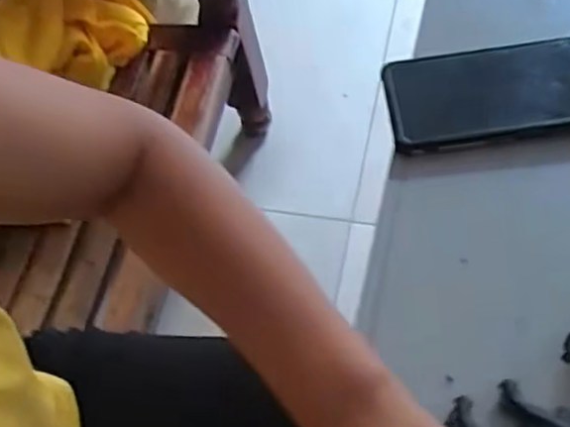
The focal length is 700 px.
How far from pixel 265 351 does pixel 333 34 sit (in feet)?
5.05

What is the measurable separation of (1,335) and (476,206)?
306 millimetres

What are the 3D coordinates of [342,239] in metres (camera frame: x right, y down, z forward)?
(0.095, 0.040, 1.144)

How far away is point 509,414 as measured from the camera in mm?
385

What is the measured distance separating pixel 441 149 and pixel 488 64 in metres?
0.08

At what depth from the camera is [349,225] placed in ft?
3.69

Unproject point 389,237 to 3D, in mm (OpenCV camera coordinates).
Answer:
(76, 17, 506)

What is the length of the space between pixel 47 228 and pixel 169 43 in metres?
0.29

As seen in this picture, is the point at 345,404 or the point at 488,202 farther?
the point at 488,202

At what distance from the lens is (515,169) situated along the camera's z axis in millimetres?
470

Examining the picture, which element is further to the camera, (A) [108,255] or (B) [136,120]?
(A) [108,255]

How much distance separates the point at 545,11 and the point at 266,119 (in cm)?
71.9

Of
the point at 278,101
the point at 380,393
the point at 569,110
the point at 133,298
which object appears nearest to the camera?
the point at 380,393

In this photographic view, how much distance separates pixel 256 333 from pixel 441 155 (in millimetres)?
191

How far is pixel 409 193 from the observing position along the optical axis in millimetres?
485

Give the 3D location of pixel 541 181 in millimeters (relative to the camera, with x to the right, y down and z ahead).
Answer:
(176, -22, 466)

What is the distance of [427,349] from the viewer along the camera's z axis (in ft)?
1.69

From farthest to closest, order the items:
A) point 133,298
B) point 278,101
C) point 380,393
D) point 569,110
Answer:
point 278,101 > point 133,298 > point 569,110 > point 380,393

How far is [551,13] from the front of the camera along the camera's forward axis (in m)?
0.55

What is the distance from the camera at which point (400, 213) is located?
494mm

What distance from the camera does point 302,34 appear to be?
1.83 metres

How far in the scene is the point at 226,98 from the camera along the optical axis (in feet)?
3.72

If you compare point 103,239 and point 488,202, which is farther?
point 103,239
